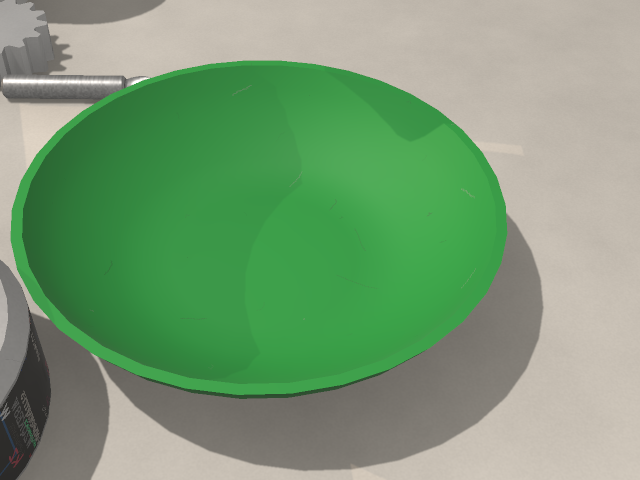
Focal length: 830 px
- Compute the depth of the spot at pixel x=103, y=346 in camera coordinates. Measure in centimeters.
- 19.5 cm
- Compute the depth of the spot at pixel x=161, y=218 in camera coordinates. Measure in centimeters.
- 26.5 cm
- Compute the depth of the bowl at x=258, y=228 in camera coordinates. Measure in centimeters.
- 26.3 cm
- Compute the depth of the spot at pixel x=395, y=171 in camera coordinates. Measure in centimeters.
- 27.2 cm
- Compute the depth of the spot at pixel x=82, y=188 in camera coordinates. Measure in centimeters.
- 25.3 cm
